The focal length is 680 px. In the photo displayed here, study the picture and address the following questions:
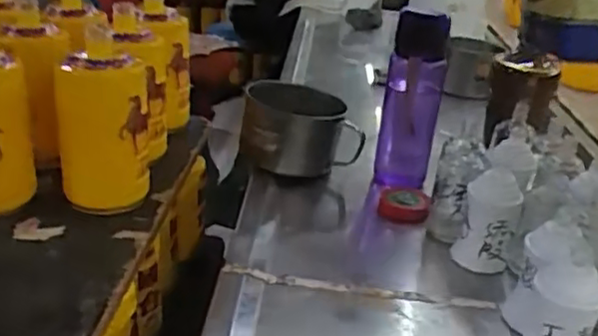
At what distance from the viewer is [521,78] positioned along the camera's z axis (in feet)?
2.856

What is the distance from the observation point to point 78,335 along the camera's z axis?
529mm

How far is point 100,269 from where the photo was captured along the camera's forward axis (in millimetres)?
606

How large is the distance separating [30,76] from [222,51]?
1354 mm

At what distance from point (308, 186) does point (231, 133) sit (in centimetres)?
110.0

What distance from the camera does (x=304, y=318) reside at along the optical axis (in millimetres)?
617

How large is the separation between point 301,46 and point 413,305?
3.859ft

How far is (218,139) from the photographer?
6.583 ft

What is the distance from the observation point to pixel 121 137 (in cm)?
69.7

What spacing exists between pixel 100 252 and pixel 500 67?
0.543m

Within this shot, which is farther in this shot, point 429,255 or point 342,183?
point 342,183

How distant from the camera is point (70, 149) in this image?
0.743 metres

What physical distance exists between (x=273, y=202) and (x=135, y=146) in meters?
0.271

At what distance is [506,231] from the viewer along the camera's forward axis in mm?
679

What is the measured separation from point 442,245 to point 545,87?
27.2 centimetres

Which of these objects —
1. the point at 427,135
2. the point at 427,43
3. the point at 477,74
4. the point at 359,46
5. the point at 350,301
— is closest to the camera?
the point at 350,301

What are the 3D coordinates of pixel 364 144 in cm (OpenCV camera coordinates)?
(7.8, -2.9, 81.5)

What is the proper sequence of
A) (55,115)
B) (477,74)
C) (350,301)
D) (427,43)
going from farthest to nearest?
(477,74)
(427,43)
(55,115)
(350,301)

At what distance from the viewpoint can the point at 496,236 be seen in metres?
0.686

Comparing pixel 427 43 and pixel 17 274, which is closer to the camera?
pixel 17 274

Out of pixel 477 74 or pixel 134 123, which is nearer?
pixel 134 123

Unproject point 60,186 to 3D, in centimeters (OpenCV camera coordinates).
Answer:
(-26.4, 2.1, 75.2)

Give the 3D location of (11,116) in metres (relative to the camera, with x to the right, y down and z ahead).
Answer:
(-0.285, -0.052, 0.675)
